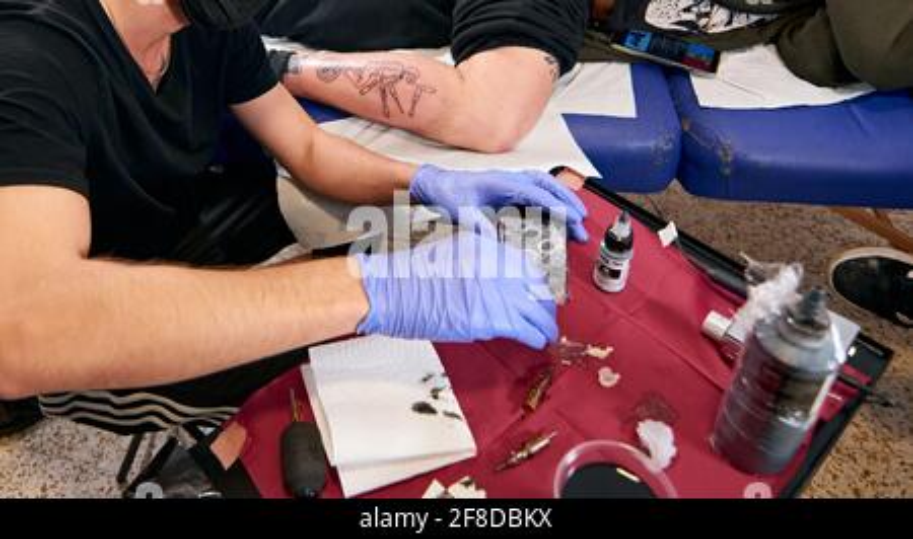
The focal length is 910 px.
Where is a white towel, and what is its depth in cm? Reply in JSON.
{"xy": [763, 84], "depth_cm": 132.6}
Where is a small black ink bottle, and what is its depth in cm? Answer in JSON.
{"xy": [615, 256], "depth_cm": 83.8}
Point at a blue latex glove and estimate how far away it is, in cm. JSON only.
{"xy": [459, 292], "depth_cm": 80.0}
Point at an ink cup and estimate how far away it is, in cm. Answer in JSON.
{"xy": [609, 473], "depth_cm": 73.9}
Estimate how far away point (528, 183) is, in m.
0.93
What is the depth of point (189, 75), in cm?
96.7
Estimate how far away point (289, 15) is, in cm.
133.0
